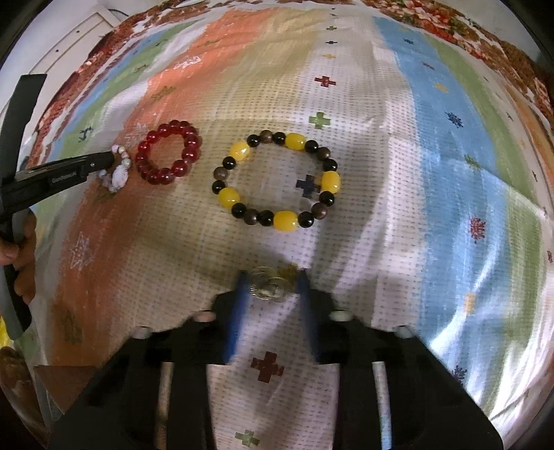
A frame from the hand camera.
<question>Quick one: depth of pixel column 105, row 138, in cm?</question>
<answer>Approx. 18.7 cm.</answer>
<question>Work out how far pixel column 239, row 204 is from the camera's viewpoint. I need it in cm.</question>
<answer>Approx. 13.0 cm.</answer>
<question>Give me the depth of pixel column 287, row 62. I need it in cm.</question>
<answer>Approx. 18.1 cm.</answer>
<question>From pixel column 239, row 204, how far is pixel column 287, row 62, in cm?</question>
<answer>Approx. 17.6 cm.</answer>
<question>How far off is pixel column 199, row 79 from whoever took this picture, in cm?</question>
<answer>Approx. 19.1 cm.</answer>
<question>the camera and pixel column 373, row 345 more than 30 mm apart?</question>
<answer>Yes.</answer>
